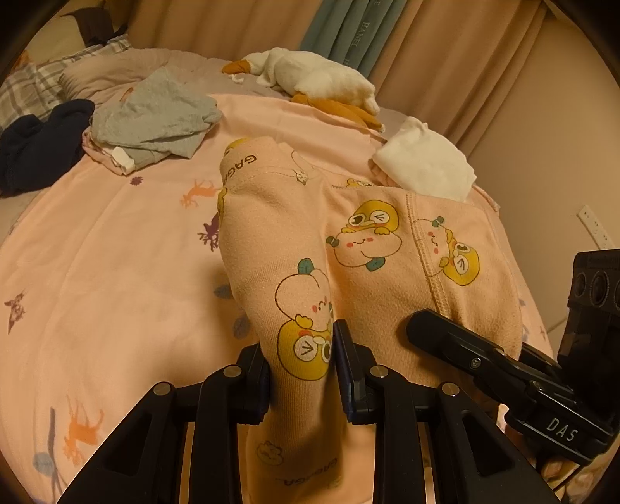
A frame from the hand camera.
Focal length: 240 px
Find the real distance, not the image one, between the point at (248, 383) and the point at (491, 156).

The estimated distance from the point at (491, 156) to the point at (248, 383) is 1.616 m.

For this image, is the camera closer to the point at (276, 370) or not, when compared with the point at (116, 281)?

Yes.

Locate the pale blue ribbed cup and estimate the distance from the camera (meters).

This image doesn't seem to have a pale blue ribbed cup in it.

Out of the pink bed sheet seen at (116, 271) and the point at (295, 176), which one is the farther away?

Of the pink bed sheet seen at (116, 271) and the point at (295, 176), the camera is farther from the pink bed sheet seen at (116, 271).

